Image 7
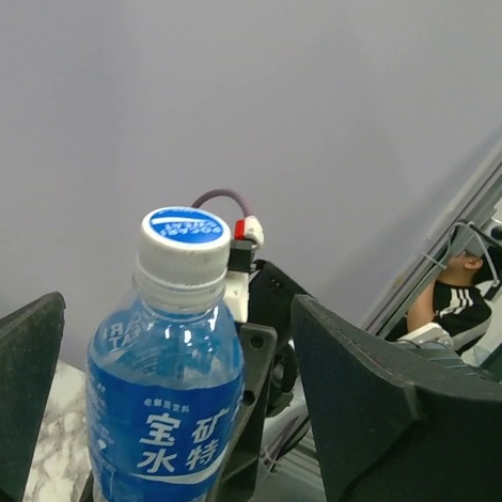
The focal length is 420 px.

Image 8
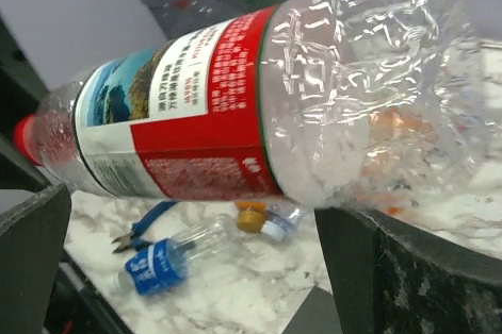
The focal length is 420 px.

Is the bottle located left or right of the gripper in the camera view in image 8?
Right.

